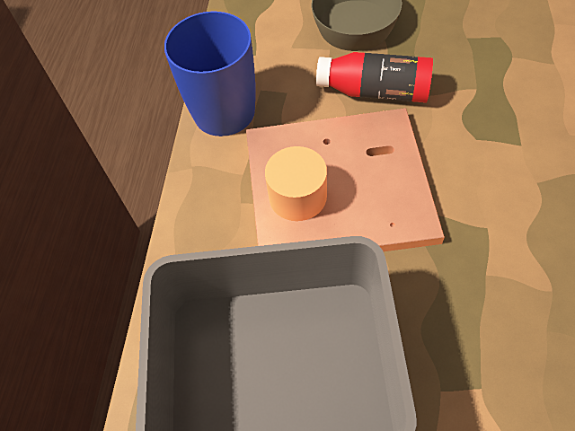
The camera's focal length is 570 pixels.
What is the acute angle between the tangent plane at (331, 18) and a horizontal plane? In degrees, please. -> 0°
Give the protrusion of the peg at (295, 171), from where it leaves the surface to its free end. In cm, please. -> 4.1 centimeters
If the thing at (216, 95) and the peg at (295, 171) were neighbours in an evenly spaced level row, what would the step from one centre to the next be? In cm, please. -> 14.2 centimeters
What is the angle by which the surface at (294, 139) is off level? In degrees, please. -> 0°
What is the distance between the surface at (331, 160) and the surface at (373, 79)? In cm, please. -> 9.5 centimeters
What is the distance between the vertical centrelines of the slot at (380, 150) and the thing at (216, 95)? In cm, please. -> 17.3 centimeters
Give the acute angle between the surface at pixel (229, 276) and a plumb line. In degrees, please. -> 0°
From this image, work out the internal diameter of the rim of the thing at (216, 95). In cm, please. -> 7.7 centimeters
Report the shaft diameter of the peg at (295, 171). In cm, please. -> 5.4 centimeters
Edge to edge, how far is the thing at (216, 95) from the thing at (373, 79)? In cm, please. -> 6.3 centimeters
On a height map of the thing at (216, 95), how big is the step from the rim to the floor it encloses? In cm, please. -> 9.1 centimeters
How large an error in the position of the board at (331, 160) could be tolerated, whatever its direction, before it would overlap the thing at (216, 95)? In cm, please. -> 1.0 centimeters
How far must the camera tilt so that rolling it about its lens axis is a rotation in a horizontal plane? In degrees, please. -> 31°
